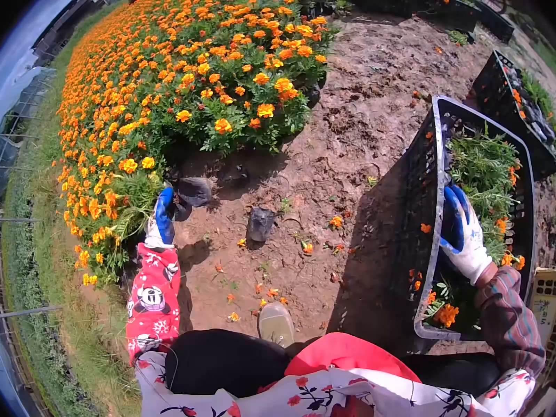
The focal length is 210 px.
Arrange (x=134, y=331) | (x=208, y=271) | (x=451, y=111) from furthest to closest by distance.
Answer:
(x=208, y=271) → (x=451, y=111) → (x=134, y=331)

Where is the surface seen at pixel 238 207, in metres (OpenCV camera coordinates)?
(-0.117, -0.004, 0.633)

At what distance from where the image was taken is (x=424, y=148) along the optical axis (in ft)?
1.249

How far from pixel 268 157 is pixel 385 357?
596mm

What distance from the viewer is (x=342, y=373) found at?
0.220 metres

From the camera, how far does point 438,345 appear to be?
1.327 ft

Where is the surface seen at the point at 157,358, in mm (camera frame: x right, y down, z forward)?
(-187, 225, 225)

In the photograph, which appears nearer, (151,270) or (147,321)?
(147,321)

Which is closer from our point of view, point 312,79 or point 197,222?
point 312,79

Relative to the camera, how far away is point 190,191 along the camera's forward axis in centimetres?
39.2

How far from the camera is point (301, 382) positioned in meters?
0.197

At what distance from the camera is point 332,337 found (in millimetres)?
341

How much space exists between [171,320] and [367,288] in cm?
48.0

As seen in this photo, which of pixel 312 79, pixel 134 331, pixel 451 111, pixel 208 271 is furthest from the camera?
pixel 208 271

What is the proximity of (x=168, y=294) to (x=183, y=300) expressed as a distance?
12.35 inches

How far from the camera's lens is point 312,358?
31.7 centimetres

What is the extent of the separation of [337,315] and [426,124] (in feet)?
1.763

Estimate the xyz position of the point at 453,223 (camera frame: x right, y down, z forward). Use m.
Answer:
(0.307, 0.021, 0.280)

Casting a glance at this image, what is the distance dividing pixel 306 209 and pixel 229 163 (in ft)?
0.900

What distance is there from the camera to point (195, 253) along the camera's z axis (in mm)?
624

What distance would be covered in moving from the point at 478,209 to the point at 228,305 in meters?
0.692

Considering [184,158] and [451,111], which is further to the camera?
[184,158]

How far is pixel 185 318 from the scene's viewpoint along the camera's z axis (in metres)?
0.593
